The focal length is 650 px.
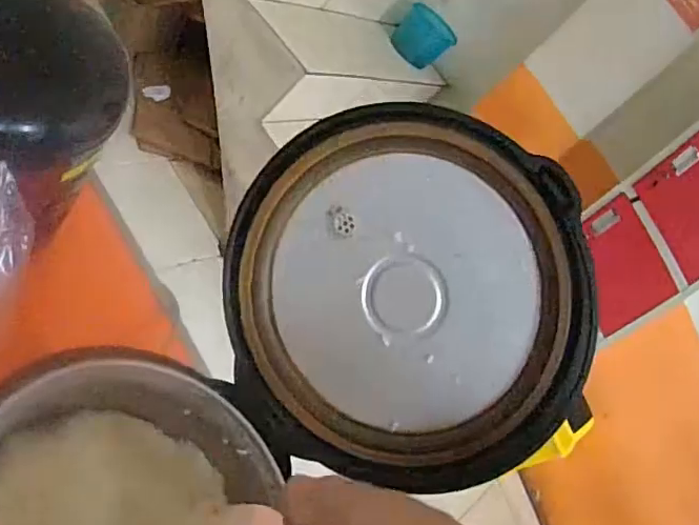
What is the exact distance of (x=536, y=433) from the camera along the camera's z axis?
0.443 m

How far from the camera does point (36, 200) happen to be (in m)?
0.490

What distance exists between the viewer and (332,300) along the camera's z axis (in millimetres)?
456

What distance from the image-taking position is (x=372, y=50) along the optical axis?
2227 mm

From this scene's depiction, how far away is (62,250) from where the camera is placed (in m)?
0.534

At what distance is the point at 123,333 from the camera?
58.9 centimetres

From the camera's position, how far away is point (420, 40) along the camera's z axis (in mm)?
2302

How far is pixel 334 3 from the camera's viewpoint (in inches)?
81.42

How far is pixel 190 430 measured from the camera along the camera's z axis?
45.1cm

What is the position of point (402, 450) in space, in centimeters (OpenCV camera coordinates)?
(4.4, 13.4, 46.7)
